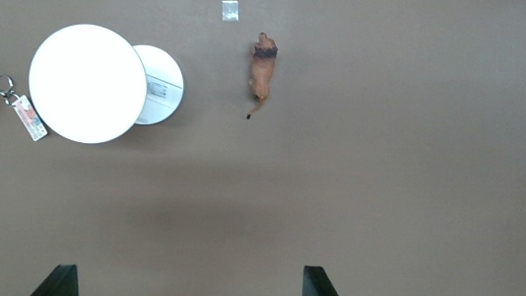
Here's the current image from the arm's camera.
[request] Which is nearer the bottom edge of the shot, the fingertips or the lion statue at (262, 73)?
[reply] the fingertips
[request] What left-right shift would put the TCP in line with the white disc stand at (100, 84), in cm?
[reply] 10.4 cm left
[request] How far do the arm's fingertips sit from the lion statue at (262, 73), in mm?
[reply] ~416 mm
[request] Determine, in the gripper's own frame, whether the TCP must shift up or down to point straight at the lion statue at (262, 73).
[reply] up
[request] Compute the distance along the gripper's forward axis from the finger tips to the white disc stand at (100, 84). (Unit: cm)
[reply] ~22.2 cm
